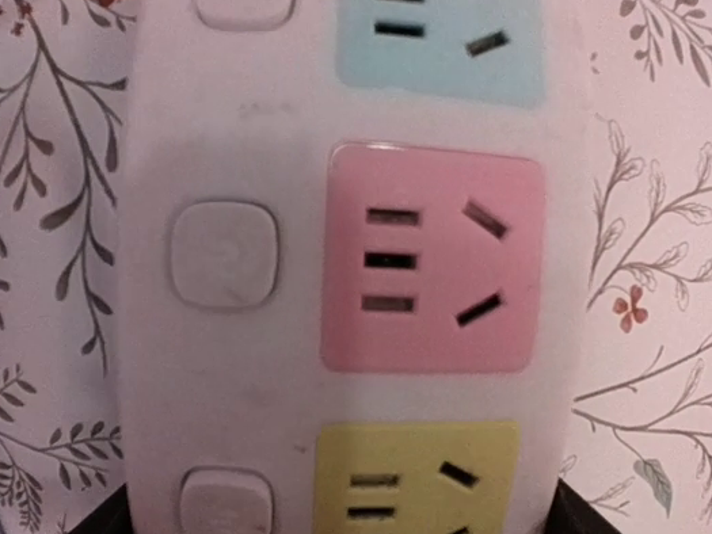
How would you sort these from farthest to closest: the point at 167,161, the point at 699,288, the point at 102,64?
the point at 699,288 > the point at 102,64 > the point at 167,161

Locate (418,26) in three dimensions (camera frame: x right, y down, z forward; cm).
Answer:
(1.0, -3.6, 6.3)

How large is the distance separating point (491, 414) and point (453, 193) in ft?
0.114

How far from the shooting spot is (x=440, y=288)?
6.6 cm

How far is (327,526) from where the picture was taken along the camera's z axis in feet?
0.220

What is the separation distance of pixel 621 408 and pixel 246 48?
123mm

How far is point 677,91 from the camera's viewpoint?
0.105 metres

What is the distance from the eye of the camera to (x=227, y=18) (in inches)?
2.35

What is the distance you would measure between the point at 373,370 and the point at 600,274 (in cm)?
7.1

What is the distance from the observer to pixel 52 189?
0.087m

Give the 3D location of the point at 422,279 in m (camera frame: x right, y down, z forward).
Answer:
(0.010, 0.002, 0.066)

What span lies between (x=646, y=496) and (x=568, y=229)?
10.6 centimetres

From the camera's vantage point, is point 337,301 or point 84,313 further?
point 84,313

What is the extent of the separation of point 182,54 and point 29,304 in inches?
2.75

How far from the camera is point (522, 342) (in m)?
0.069

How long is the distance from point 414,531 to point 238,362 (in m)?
0.041

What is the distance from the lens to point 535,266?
0.068m

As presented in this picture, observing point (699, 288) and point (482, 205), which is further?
point (699, 288)

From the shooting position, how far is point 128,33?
87 mm

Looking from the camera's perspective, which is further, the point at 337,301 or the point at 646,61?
the point at 646,61

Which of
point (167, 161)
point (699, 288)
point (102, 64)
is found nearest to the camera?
point (167, 161)

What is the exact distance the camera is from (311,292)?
0.210 ft

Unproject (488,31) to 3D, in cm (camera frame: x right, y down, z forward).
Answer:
(2.1, -3.7, 6.5)
